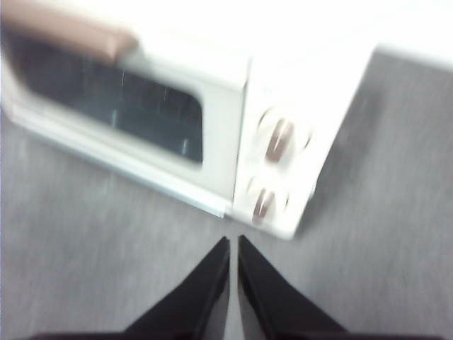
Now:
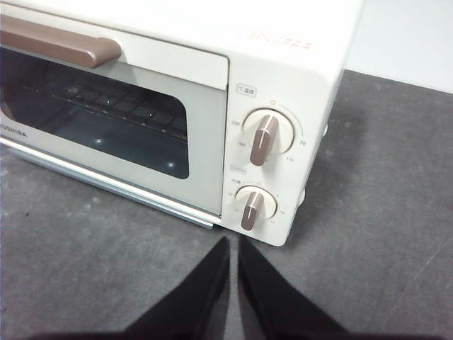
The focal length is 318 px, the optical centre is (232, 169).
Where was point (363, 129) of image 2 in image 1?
[379, 113]
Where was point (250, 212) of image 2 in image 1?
[261, 209]
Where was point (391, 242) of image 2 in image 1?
[398, 233]
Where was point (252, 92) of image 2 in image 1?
[269, 92]
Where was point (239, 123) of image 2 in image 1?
[255, 121]
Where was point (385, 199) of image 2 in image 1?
[395, 188]
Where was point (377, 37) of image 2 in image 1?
[401, 12]
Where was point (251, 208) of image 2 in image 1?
[262, 206]
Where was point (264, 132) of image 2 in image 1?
[279, 138]
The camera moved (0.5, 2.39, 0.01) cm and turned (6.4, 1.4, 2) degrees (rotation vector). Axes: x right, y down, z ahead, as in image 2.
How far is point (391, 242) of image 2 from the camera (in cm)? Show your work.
Match in image 1: (398, 233)
Lens distortion: small
Without the rotation = (398, 233) rotated by (-6.4, -1.4, -2) degrees = (396, 264)
Disparity in y = 264 − 242 = 22 px
Pixels from centre = 264 − 169 = 95 px
Depth = (focal length × move down − pixels from centre × move ahead) / disparity = (318 × 2.39 − 95 × 0.01) / 22 = (760.02 − 0.95) / 22 = 759.07 / 22 = 34.5 cm
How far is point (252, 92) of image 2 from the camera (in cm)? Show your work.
Match in image 1: (269, 92)
Lens distortion: small
Without the rotation = (269, 92) rotated by (-6.4, -1.4, -2) degrees = (258, 128)
Disparity in y = 128 − 92 = 36 px
Pixels from centre = 128 − 169 = -41 px
Depth = (focal length × move down − pixels from centre × move ahead) / disparity = (318 × 2.39 − (-41) × 0.01) / 36 = (760.02 − (-0.41)) / 36 = 760.43 / 36 = 21.1 cm
